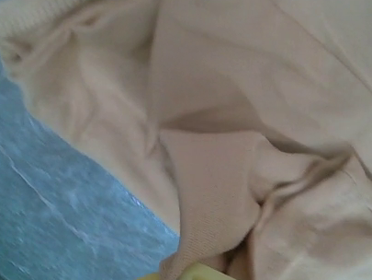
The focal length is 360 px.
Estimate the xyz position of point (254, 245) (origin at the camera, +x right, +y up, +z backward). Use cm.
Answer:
(2.8, -4.3, -14.8)

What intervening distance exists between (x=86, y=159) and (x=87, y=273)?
0.204ft

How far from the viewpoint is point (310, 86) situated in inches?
5.62

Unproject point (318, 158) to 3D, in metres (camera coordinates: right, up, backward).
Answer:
(0.054, -0.007, -0.149)

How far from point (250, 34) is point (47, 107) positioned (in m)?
0.085

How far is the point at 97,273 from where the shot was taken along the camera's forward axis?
18.1 cm

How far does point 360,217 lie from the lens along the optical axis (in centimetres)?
15.7

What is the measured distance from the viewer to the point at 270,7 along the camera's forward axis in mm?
135

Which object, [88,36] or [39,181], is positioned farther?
[39,181]

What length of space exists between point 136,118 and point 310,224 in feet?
0.282

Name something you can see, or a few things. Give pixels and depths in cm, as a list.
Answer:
- ribbed collar [55, 2]: 13.5 cm

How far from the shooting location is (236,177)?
5.15 inches

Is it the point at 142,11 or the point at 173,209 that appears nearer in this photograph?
the point at 142,11

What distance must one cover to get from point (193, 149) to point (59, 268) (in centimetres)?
10.4

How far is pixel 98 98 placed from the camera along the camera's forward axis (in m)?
0.150

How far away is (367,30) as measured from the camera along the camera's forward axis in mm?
138

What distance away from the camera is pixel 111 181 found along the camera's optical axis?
0.167m

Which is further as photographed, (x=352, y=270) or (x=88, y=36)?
(x=352, y=270)
